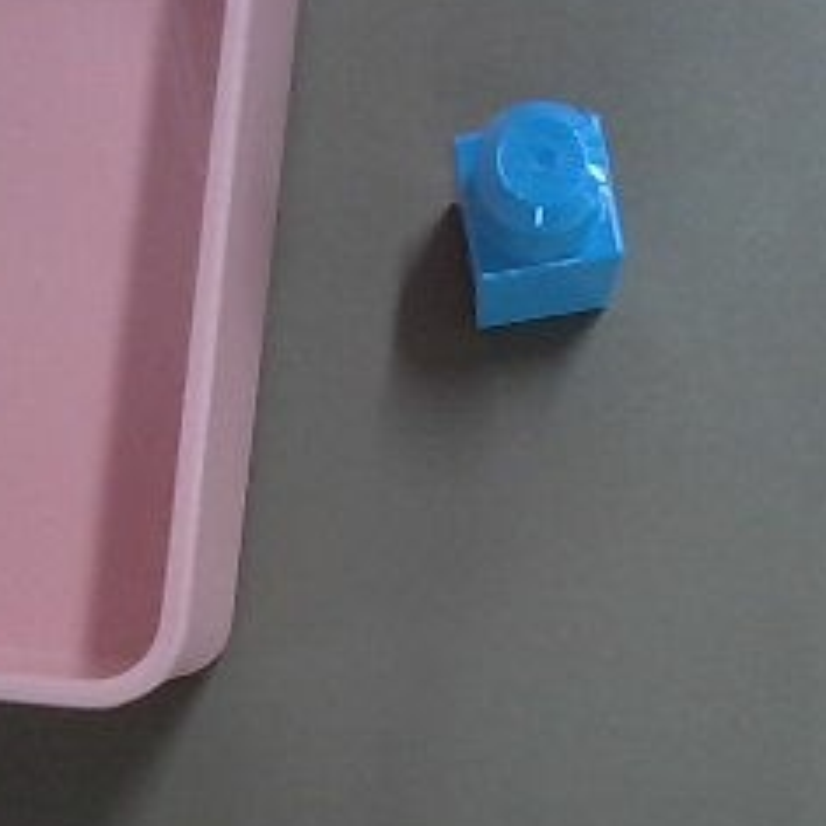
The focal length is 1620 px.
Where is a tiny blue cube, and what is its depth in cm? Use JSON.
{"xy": [537, 201], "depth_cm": 31.4}
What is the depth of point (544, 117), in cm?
31.6
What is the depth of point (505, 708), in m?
0.358
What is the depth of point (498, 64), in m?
0.374
